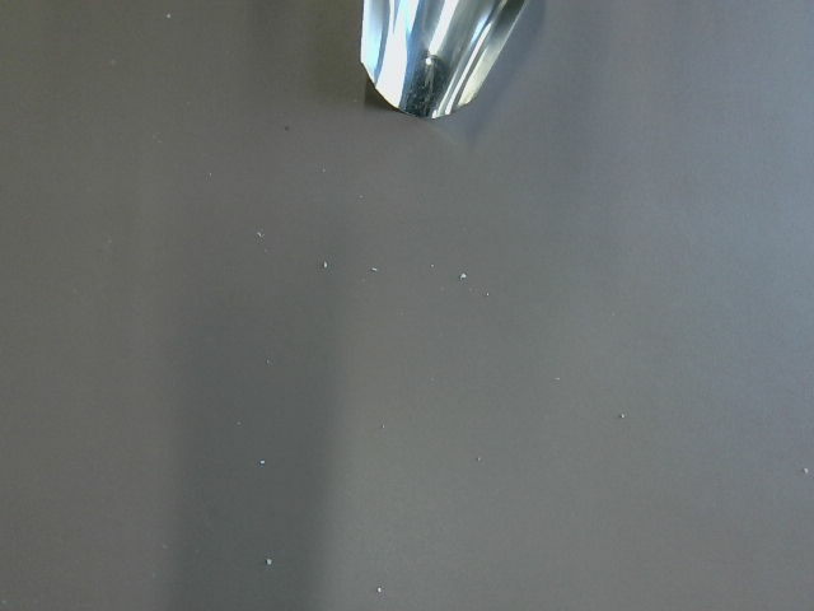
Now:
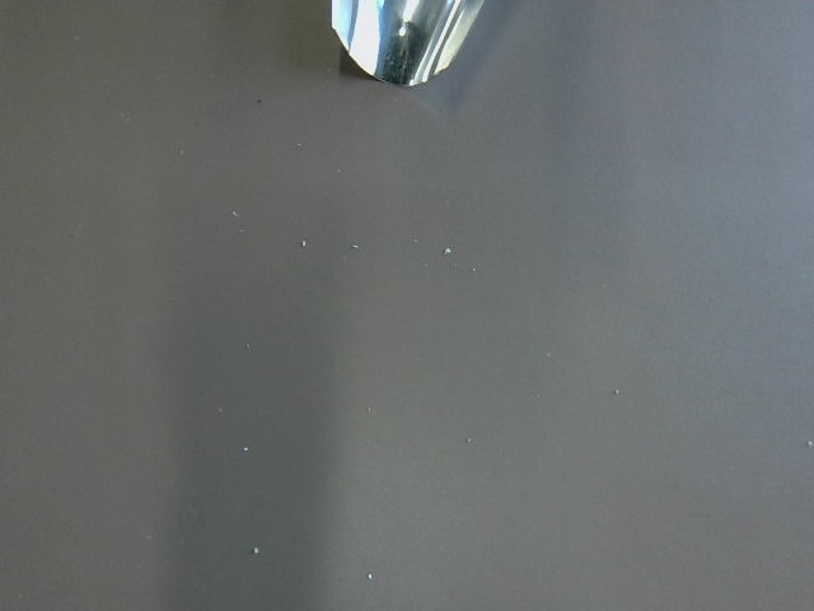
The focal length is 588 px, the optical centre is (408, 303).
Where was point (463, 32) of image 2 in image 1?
[486, 69]
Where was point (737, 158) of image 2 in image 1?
[741, 196]
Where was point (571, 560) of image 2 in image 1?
[575, 579]
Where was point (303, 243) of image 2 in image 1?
[324, 265]
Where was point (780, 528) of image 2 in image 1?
[776, 553]
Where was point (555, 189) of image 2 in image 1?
[567, 220]
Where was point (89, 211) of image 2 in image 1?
[118, 228]
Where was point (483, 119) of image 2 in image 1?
[501, 151]
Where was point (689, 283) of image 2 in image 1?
[694, 313]
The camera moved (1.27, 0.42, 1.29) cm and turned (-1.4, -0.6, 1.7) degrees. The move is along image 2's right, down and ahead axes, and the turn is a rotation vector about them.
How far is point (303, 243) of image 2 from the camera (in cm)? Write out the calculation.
Match in image 1: (324, 265)
Lens distortion: small
Corrected for the turn = (324, 265) rotated by (1.4, 0.6, -1.7) degrees = (329, 253)
Disparity in x = 329 - 303 = 26 px
Pixels from centre = 329 - 408 = -79 px
Depth = (focal length * move right - pixels from centre * move ahead) / disparity = (588 * 1.27 - (-79) * 1.29) / 26 = (746.76 - (-101.91)) / 26 = 848.67 / 26 = 32.6 cm
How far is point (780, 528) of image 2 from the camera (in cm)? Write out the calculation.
Match in image 1: (776, 553)
Lens distortion: small
Corrected for the turn = (776, 553) rotated by (1.4, 0.6, -1.7) degrees = (788, 527)
Disparity in x = 788 - 780 = 8 px, too small to triangulate
Depth by eye ~ 32.7 cm
